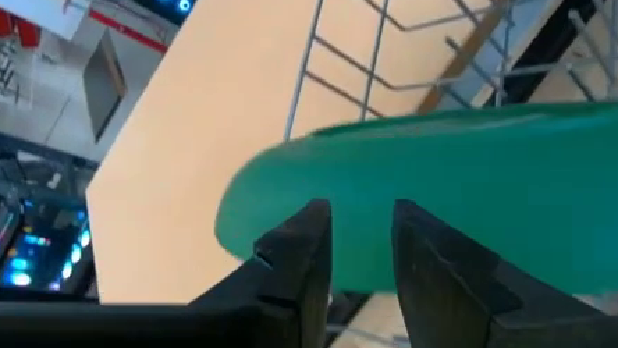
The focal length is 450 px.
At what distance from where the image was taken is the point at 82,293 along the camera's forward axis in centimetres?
281.1

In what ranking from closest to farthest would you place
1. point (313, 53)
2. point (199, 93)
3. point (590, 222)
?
point (590, 222) → point (313, 53) → point (199, 93)

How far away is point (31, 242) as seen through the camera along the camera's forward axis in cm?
259.5

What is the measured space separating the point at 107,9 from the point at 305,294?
2.948 meters

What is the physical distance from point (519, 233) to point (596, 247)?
0.070 feet

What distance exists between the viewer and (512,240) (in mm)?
141

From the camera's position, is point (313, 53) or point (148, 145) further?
point (148, 145)

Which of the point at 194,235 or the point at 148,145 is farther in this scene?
the point at 148,145

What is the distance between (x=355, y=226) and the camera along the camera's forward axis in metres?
0.158

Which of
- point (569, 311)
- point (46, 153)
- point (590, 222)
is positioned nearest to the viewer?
point (569, 311)

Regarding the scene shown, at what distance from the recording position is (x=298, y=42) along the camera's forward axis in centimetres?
67.1

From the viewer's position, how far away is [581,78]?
0.363 metres

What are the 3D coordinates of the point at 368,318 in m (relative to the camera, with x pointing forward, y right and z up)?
(0.446, 0.058, -0.140)

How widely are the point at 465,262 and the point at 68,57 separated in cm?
511.3

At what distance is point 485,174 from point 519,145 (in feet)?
0.053

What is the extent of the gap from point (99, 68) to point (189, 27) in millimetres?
3364

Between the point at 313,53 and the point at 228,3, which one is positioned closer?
the point at 313,53

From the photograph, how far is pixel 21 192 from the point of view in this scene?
2602 mm

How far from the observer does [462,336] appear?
0.069m

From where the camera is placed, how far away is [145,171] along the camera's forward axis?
93.1 cm

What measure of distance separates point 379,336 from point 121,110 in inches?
128.31

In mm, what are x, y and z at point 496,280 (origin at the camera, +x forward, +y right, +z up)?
(68, 28, -16)

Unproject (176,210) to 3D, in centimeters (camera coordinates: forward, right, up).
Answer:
(78.7, -23.1, -6.3)
